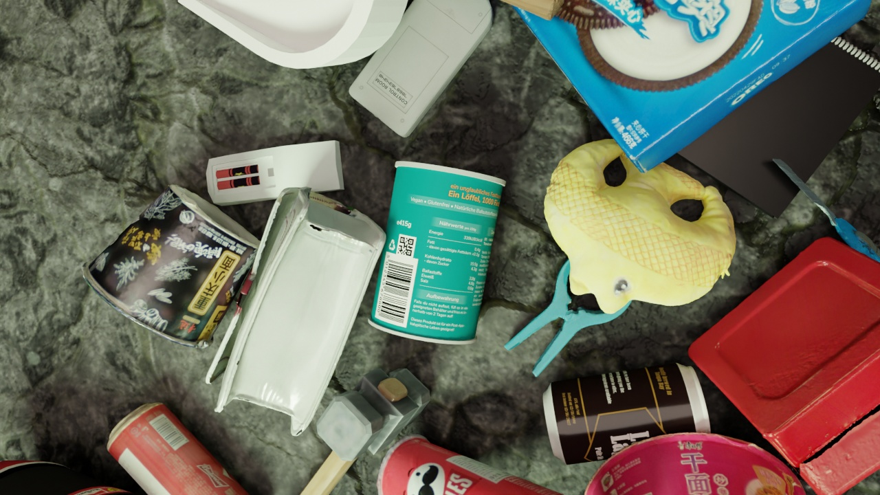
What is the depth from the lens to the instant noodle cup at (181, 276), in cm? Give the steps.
Opposite edges: (88, 262), (210, 342)
Physical size across the view ≈ 14.1 cm
Size in the image = √((210 − 88)² + (342 − 262)²) = 146 px
Focal length ≈ 630 px
Distance from the camera = focal length × physical size / size in the image = 630 × 14.1 / 146 = 60.8 cm
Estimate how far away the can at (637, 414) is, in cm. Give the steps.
Opposite edges: (546, 426), (705, 401)
Physical size across the view ≈ 14.0 cm
Size in the image = √((705 − 546)² + (426 − 401)²) = 161 px
Distance from the camera = focal length × physical size / size in the image = 630 × 14.0 / 161 = 54.8 cm
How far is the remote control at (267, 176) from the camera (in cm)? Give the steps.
Opposite edges: (207, 182), (341, 163)
Physical size across the view ≈ 13.8 cm
Size in the image = √((341 − 207)² + (182 − 163)²) = 135 px
Distance from the camera = focal length × physical size / size in the image = 630 × 13.8 / 135 = 64.4 cm
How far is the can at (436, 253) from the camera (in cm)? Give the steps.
Opposite edges: (451, 167), (421, 341)
Physical size across the view ≈ 15.8 cm
Size in the image = √((451 − 421)² + (341 − 167)²) = 177 px
Distance from the camera = focal length × physical size / size in the image = 630 × 15.8 / 177 = 56.2 cm
